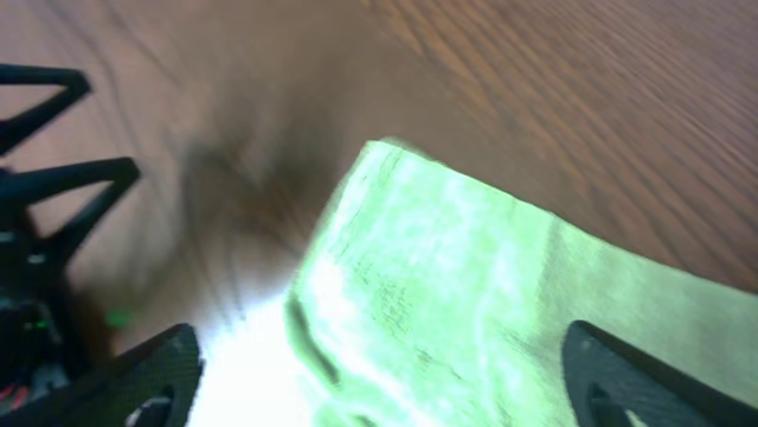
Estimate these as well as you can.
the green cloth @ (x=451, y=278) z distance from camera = 27.1 centimeters
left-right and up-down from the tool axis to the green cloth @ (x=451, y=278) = 5.3 centimeters to the right and 8.4 centimeters down
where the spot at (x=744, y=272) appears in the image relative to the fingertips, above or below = above
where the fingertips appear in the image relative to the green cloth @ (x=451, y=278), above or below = below
